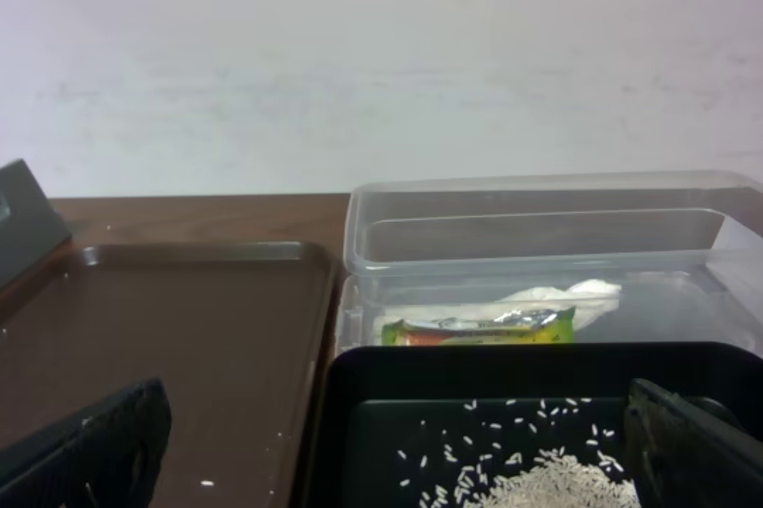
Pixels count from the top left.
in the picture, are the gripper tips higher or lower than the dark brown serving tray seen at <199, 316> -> lower
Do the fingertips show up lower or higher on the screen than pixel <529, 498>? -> higher
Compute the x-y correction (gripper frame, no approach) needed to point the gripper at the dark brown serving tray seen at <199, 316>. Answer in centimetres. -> left: 16cm; down: 14cm
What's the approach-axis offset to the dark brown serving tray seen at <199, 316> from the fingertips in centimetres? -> 26cm
